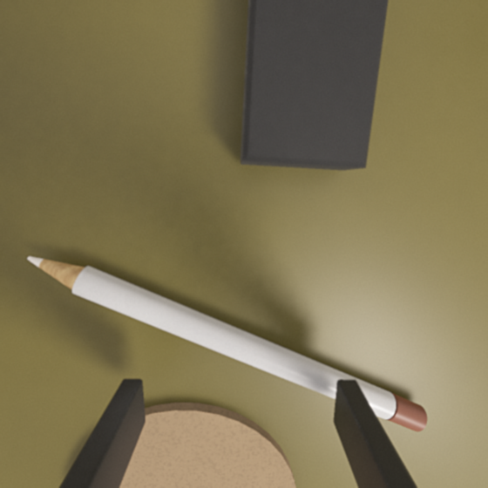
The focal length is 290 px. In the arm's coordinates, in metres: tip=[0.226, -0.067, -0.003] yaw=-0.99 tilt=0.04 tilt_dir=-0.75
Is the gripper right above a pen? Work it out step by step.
Pen: pixel (225, 338)
Spot straight below the gripper: (238, 370)
Error right in the picture ≈ -0.005 m
Error up in the picture ≈ 0.018 m
Picture right, in the arm's axes = (cos(yaw), sin(yaw)) = (cos(-0.99), sin(-0.99)) = (0.549, -0.836)
Picture up, in the arm's axes = (-sin(yaw), cos(yaw)) = (0.836, 0.549)
Move = error right * picture right + error up * picture up = -0.005 * (0.549, -0.836) + 0.018 * (0.836, 0.549) = (0.012, 0.014) m
Target = tip + move = (0.226, -0.067) + (0.012, 0.014) = (0.238, -0.053) m
Length of the move = sqrt(0.012^2 + 0.014^2) = 0.018 m
Lined up (within 0.02 m)? 0.018 < 0.02, so yes
